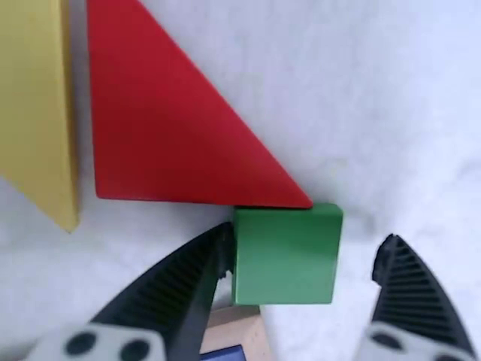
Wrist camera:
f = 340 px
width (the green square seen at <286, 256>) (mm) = 35
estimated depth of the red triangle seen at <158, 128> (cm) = 10.6
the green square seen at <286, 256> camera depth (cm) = 11.7
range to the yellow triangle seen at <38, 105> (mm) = 99
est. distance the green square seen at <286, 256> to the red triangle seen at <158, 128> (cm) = 6.0
